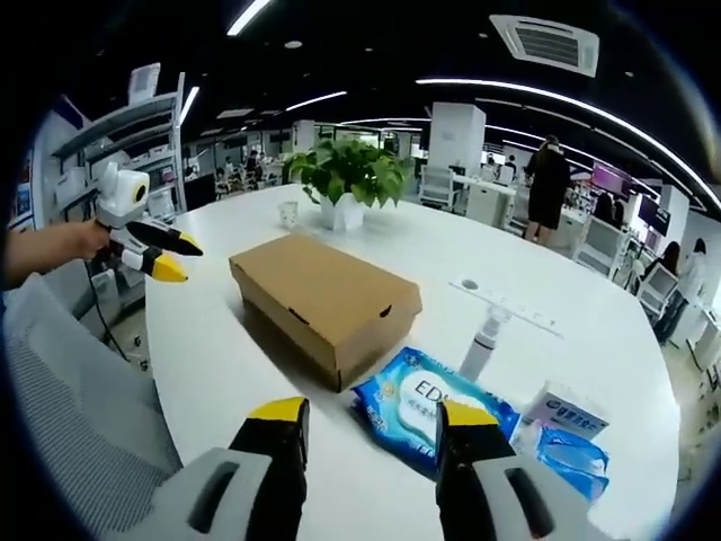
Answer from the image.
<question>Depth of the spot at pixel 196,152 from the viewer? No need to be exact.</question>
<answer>418 cm</answer>
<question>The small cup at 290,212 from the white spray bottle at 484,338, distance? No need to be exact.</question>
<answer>73 cm</answer>
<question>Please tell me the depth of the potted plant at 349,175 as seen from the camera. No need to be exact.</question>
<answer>63 cm</answer>
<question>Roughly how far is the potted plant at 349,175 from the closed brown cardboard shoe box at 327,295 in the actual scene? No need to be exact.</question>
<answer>48 cm</answer>
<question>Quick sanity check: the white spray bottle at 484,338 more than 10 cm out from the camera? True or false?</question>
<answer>true</answer>
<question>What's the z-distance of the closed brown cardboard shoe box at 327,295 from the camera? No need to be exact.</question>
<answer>29 cm</answer>
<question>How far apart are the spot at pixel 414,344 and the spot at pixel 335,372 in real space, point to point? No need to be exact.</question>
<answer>15 cm</answer>
